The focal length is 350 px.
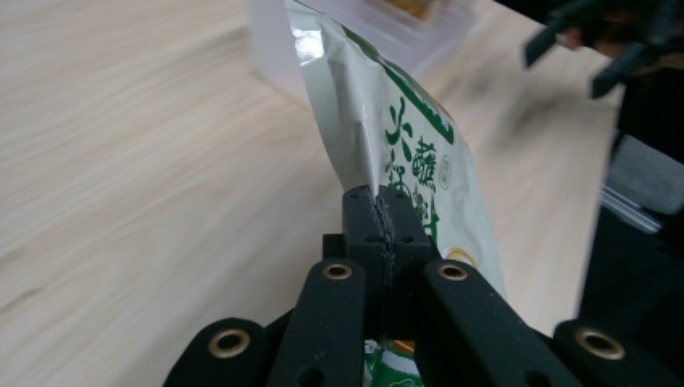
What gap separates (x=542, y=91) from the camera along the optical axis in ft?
1.335

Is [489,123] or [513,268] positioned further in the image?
[489,123]

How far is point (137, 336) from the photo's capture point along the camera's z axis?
7.04 inches

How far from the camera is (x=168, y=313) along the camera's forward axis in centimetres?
18.8

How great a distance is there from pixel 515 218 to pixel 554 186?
67 millimetres

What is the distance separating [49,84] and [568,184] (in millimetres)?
440

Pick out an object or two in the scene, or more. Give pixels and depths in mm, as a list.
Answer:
- bag (387, 137): 130 mm

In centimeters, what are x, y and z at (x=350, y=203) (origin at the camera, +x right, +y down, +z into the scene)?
(0.2, 0.3, 10.1)

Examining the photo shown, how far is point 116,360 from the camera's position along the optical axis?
0.170m

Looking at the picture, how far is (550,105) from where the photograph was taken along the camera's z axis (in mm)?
392

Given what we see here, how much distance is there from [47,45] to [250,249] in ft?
0.835

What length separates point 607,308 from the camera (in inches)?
13.17

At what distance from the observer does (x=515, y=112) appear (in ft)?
1.215

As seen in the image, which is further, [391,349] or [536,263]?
[536,263]

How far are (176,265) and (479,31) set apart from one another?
1.507 feet

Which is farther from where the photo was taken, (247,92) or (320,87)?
(247,92)

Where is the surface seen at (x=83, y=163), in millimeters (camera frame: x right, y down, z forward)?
(-171, -20, 230)

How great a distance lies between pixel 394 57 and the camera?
0.276m
